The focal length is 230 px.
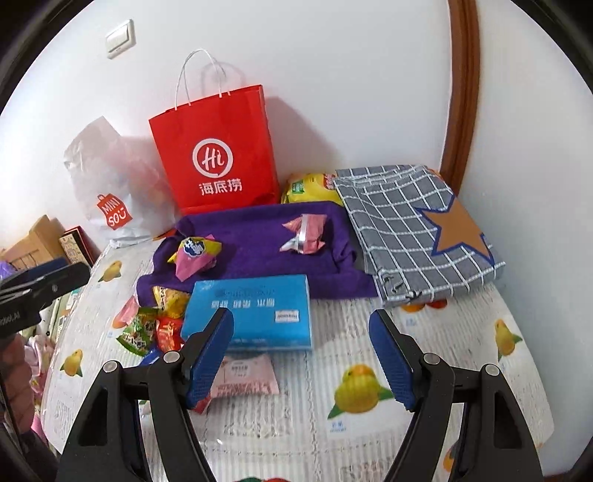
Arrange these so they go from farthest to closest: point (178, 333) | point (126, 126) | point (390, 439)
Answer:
1. point (126, 126)
2. point (178, 333)
3. point (390, 439)

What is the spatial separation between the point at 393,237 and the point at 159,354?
15.72 inches

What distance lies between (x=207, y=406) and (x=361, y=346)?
206 millimetres

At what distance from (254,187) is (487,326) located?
48.5 centimetres

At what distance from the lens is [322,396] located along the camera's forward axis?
0.22 metres

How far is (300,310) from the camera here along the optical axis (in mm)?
245

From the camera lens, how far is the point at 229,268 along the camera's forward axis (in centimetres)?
37.8

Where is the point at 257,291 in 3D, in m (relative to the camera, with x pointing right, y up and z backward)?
(-0.053, -0.046, -0.265)

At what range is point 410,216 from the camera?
0.41m

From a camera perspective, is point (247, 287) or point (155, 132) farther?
point (155, 132)

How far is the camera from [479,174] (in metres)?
0.42

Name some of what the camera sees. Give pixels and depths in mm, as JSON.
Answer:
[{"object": "blue box", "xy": [252, 315], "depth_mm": 243}, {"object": "pink packet", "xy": [246, 377], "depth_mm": 235}]

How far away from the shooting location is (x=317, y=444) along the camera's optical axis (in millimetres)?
176

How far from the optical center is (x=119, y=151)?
0.33m

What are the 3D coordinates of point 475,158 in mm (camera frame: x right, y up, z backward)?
(437, 237, -415)

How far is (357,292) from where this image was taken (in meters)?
0.32

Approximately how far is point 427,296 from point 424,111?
0.45m

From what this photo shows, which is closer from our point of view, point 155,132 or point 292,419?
point 292,419
